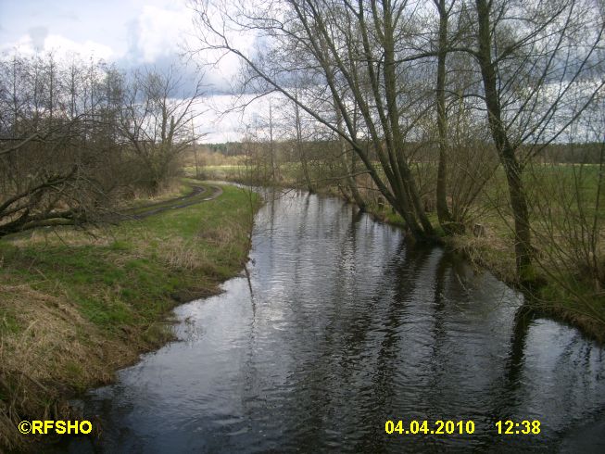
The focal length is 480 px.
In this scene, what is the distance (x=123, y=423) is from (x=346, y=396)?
3337mm

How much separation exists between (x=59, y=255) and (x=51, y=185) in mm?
3032

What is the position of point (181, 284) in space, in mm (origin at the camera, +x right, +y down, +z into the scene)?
(-3421, 1632, 13656)

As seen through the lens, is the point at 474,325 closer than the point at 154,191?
Yes

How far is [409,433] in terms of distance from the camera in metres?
6.76

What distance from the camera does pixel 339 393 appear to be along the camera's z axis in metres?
7.77

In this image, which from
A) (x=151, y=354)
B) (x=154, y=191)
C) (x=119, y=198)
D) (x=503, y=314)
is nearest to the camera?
(x=151, y=354)

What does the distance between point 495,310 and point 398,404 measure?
5.33m

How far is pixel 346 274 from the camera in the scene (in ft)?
50.4

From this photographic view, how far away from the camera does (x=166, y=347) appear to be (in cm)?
980

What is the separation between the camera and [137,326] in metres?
10.4

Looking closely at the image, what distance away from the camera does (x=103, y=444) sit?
6.46m

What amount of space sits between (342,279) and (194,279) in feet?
14.6

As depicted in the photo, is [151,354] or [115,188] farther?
[115,188]

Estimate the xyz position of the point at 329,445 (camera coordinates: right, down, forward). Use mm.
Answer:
(358, 2904, 6449)

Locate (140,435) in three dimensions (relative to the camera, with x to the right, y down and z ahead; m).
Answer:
(-2.23, 2.87, 6.65)

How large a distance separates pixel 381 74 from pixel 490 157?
6.53 m

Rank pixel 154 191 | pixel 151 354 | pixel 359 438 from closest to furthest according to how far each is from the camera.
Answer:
pixel 359 438, pixel 151 354, pixel 154 191

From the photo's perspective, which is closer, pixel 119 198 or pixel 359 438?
pixel 359 438

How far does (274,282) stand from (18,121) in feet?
25.8

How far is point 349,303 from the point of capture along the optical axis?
12.4 metres

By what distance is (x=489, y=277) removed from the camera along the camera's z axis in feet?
48.5

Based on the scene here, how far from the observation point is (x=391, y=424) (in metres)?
6.93
